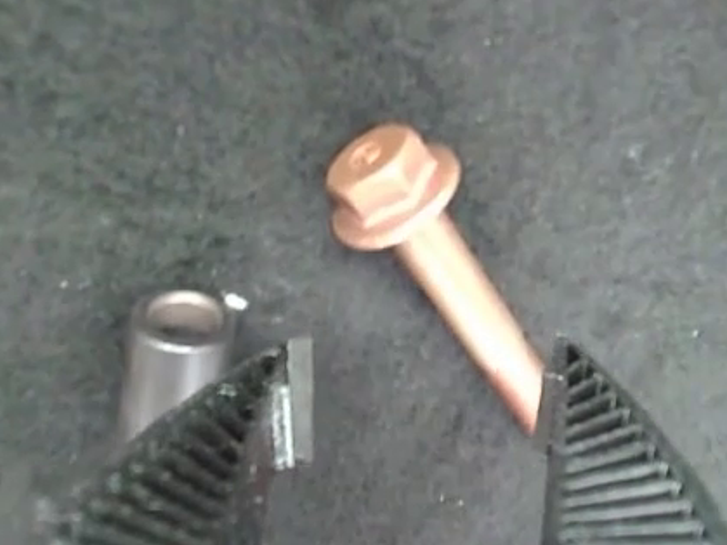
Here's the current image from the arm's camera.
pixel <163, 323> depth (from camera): 0.13 metres
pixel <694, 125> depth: 0.13 metres
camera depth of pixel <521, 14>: 0.12 metres
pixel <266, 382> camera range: 0.11 metres
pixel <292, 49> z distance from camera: 0.12 metres
